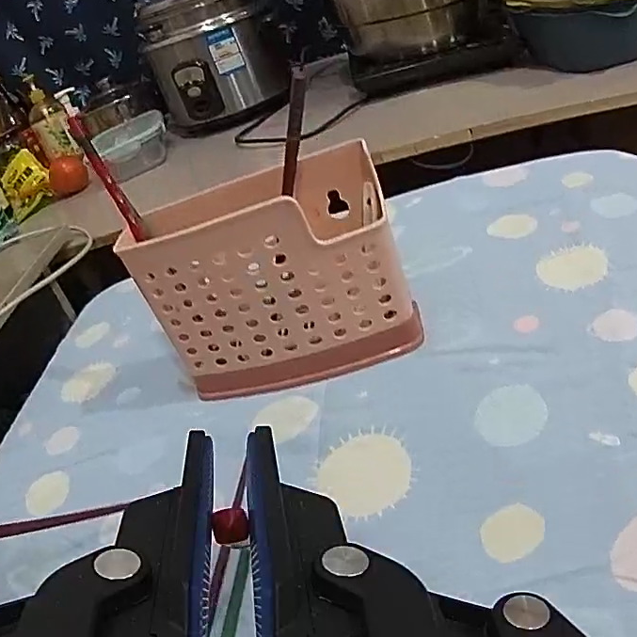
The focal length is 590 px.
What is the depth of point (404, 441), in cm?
34.4
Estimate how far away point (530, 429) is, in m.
0.307
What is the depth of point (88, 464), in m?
0.454
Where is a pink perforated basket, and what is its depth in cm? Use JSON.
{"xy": [272, 291], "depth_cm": 39.7}
